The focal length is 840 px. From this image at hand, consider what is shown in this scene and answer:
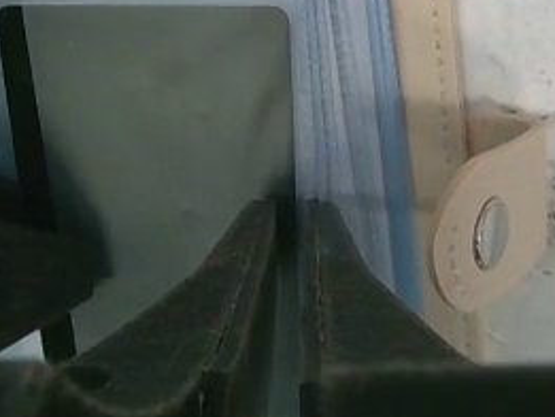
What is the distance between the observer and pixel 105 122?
15.5 centimetres

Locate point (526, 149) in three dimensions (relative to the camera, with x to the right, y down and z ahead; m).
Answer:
(0.043, -0.010, 0.142)

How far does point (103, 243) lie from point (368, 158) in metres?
0.055

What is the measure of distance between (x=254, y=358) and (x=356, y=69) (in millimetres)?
64

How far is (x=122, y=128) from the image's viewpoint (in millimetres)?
154

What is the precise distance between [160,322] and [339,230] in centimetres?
4.0

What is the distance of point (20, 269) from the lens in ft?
0.492

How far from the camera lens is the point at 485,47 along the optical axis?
14.4 cm

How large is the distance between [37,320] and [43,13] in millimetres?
55

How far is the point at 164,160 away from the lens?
155mm

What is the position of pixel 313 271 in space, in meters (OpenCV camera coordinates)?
(0.005, 0.008, 0.108)

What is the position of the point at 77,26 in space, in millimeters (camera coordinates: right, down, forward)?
(-36, -33, 149)

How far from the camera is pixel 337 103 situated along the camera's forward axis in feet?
0.469

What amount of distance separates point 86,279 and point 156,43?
46 mm

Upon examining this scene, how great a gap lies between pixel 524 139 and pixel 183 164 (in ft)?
0.200

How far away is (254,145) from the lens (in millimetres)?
149

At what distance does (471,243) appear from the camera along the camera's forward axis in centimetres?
13.5

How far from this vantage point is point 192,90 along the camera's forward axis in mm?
148
